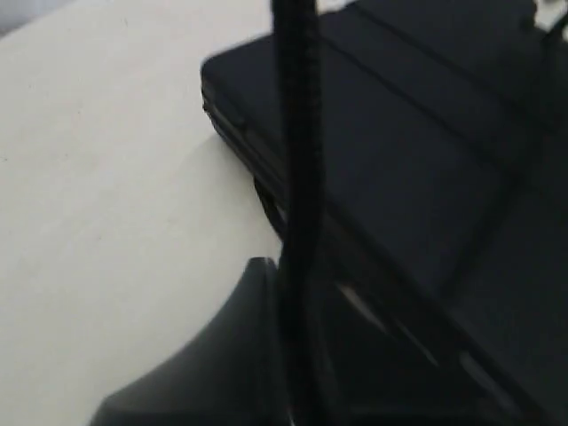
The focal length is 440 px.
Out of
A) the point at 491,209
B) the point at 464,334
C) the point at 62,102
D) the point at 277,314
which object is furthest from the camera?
the point at 62,102

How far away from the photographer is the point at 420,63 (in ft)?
0.780

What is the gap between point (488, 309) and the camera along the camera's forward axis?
152mm

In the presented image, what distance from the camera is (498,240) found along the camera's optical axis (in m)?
0.168

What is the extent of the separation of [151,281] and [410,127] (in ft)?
0.511

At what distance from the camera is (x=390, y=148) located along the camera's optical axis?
0.201m

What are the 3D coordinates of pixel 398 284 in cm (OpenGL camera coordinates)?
(4.3, -3.4, -16.3)

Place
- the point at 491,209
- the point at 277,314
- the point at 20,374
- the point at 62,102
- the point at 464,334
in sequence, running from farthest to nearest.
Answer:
the point at 62,102 > the point at 20,374 > the point at 491,209 > the point at 464,334 > the point at 277,314

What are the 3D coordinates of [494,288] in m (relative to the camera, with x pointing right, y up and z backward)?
(0.075, -0.034, -0.157)

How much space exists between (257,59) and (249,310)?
0.191 meters

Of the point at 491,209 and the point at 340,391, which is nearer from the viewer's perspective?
the point at 340,391

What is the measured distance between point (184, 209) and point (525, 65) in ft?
0.670

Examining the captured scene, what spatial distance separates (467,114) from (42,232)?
245 millimetres

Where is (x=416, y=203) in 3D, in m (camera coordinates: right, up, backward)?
(0.055, -0.004, -0.181)

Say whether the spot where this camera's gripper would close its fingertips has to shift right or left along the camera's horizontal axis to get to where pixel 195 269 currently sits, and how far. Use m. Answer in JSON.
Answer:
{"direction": "left", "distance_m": 0.049}

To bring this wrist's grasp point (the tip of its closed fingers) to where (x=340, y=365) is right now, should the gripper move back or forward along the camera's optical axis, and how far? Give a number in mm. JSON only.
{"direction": "back", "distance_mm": 54}

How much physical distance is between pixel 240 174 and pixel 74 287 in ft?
0.373

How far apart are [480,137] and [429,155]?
0.026 m

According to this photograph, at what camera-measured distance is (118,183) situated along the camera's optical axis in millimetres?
282

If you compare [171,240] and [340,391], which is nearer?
[340,391]

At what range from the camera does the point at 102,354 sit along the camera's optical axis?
0.215 metres

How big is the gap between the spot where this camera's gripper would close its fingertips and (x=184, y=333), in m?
0.116

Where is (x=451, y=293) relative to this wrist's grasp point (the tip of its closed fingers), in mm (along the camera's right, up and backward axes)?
(59, -4, -37)

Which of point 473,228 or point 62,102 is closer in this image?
point 473,228

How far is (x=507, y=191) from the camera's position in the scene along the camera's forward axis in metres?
0.181

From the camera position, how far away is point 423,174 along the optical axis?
19.0cm

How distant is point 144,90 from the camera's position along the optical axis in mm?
338
